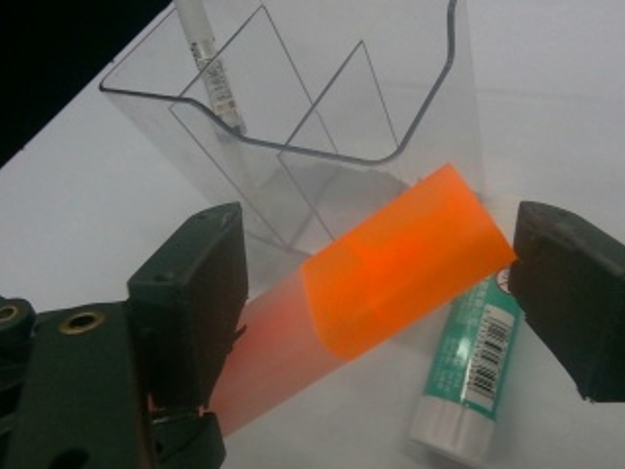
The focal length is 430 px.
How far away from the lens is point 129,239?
0.913 feet

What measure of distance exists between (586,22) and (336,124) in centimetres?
18.3

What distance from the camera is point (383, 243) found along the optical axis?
8.1 centimetres

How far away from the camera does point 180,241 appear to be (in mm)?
83

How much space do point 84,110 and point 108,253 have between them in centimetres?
20.9

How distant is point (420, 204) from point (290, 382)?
4.5cm

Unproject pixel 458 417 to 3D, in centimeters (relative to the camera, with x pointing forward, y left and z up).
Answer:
(12.5, -4.4, -5.5)

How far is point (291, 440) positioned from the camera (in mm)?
166

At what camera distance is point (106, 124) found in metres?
0.386

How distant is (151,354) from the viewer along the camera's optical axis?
2.75 inches

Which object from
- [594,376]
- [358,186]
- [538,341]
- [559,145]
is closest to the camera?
[594,376]

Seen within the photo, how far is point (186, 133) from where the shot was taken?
0.521 ft

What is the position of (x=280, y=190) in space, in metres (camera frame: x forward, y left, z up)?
(0.159, 0.012, 0.016)

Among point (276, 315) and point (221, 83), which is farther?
point (221, 83)

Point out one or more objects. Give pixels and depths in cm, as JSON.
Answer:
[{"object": "pen", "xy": [208, 67], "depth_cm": 16.0}]

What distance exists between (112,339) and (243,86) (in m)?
0.143

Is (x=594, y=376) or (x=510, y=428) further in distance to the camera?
(x=510, y=428)

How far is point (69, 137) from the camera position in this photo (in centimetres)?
39.9
